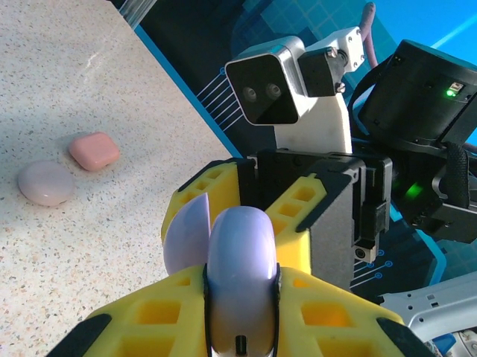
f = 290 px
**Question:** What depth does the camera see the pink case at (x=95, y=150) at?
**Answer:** 349 millimeters

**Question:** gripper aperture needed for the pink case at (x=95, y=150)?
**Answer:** 52 millimeters

